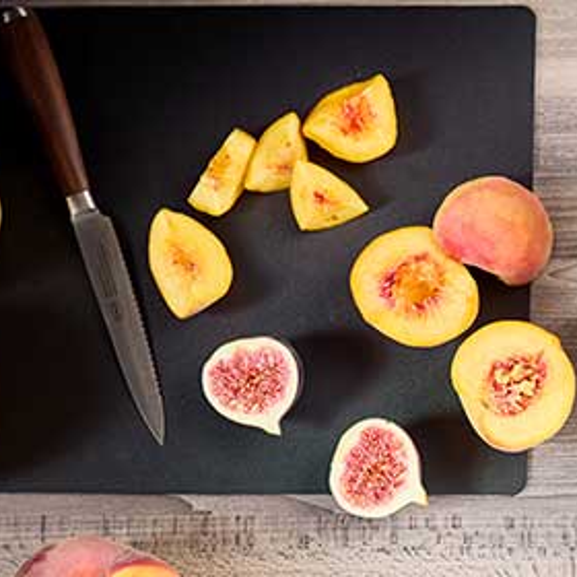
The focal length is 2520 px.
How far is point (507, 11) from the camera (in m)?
1.272
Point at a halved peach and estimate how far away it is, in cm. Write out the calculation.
Pixel: (514, 384)
Endpoints: (489, 324), (540, 444)
Apparent size = √((540 - 489)² + (444 - 324)²) = 130 px
Real size ≈ 6.2 cm
Depth = focal length · real size / apparent size = 2520 · 6.2 / 130 = 120.2 cm
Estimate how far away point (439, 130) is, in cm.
126.0
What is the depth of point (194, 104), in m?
1.264
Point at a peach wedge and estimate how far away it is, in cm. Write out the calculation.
Pixel: (186, 262)
Endpoints: (161, 209), (207, 308)
Apparent size = √((207 - 161)² + (308 - 209)²) = 109 px
Real size ≈ 5.3 cm
Depth = focal length · real size / apparent size = 2520 · 5.3 / 109 = 122.5 cm
